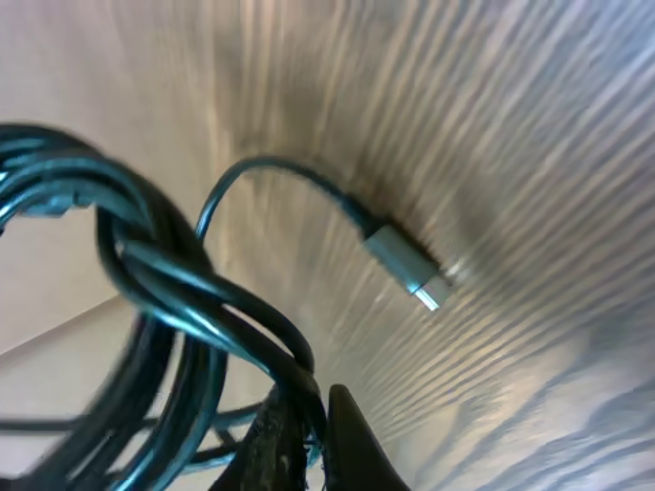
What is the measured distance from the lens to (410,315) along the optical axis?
155 mm

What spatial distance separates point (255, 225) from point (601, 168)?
170 mm

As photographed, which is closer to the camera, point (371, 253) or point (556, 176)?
point (556, 176)

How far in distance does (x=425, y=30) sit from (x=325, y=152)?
58 millimetres

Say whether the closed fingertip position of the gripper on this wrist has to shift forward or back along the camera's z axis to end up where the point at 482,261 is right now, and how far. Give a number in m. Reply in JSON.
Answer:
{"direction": "forward", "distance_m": 0.020}

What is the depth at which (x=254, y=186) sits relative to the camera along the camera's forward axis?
0.204 m

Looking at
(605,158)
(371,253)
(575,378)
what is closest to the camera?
(605,158)

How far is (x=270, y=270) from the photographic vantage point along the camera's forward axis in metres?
0.244

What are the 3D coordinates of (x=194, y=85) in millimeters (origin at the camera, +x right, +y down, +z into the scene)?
(-60, -73, 200)

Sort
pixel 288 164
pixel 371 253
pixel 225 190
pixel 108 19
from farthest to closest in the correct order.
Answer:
pixel 108 19 → pixel 225 190 → pixel 288 164 → pixel 371 253

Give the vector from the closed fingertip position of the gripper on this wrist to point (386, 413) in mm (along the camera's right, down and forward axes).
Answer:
(30, 48, 121)

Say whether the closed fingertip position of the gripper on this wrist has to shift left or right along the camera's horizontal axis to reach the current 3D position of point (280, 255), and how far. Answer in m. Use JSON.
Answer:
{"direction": "left", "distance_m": 0.022}

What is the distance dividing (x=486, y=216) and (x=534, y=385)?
0.173 feet

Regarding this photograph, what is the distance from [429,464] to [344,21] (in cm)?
19.0

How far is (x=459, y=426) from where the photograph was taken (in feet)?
0.550

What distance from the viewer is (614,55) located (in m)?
0.070

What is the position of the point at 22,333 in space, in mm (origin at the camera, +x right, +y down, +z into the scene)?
(-579, 167, 830)

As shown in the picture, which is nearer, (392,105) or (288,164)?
(392,105)

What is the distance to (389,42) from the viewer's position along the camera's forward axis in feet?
0.339

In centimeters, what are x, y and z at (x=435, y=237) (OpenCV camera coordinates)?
(3.0, -0.2, 12.5)

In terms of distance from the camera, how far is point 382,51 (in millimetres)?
106

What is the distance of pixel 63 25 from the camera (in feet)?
1.096

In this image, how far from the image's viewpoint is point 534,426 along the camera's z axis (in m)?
0.132

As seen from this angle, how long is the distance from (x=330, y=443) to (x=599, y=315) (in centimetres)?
6.7

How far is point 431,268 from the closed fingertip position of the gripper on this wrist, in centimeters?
5.6

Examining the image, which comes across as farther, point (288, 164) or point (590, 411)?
point (288, 164)

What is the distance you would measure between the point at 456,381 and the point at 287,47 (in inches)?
4.82
